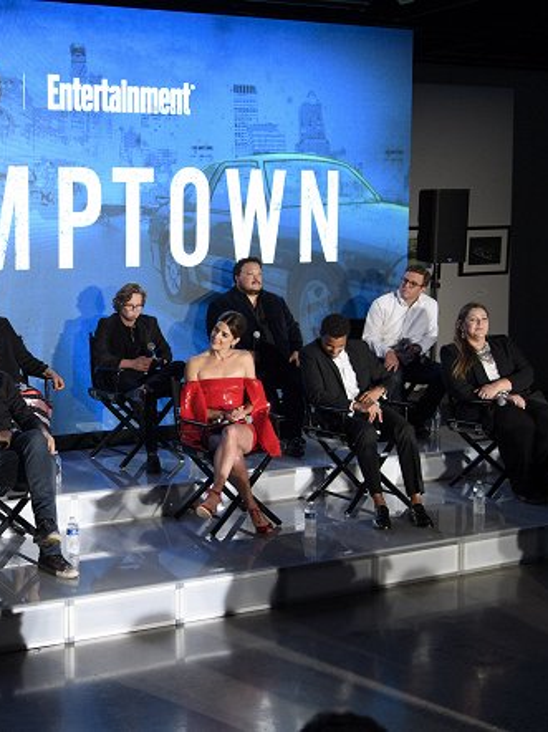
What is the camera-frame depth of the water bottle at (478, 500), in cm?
690.2
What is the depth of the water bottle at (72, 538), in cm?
593.0
